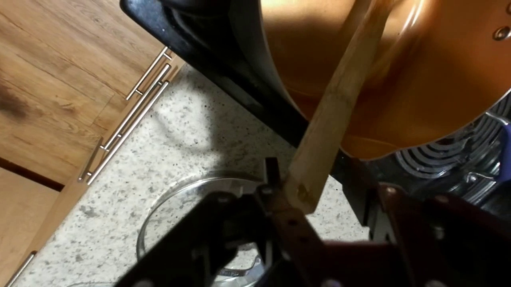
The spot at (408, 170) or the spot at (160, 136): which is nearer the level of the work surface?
The spot at (160, 136).
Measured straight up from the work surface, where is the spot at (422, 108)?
About 14.5 cm.
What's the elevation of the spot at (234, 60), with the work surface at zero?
About 3.9 cm.
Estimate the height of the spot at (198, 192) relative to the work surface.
About 0.0 cm.
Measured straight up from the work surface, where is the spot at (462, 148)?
About 5.9 cm.
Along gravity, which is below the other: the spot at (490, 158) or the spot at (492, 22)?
The spot at (490, 158).
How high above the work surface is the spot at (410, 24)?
About 5.7 cm.
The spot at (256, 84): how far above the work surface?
About 4.0 cm.
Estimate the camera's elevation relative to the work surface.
About 34.4 cm.
